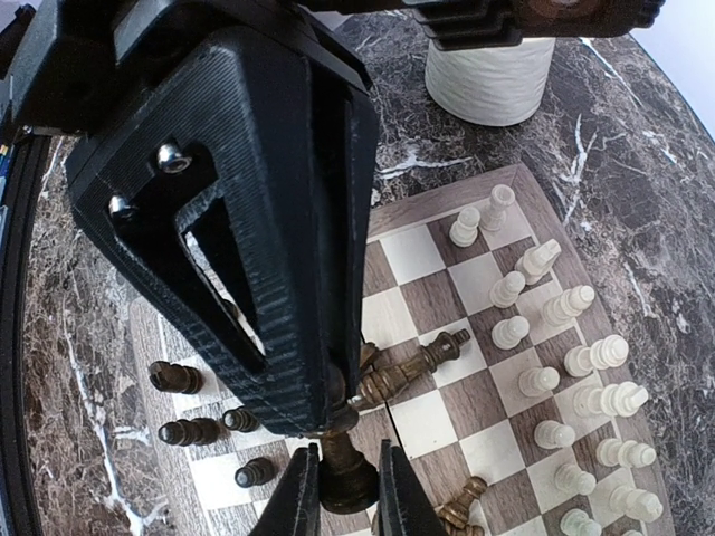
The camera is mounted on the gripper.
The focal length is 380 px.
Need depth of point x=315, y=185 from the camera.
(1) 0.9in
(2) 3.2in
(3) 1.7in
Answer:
(2)
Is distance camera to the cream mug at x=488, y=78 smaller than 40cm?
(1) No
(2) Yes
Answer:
(2)
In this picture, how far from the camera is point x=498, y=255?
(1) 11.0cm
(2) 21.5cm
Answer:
(2)
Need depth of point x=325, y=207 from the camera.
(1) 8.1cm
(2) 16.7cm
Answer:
(1)
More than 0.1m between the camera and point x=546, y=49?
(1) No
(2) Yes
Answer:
(2)
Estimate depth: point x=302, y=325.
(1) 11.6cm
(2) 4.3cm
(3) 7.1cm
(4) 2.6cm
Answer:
(3)
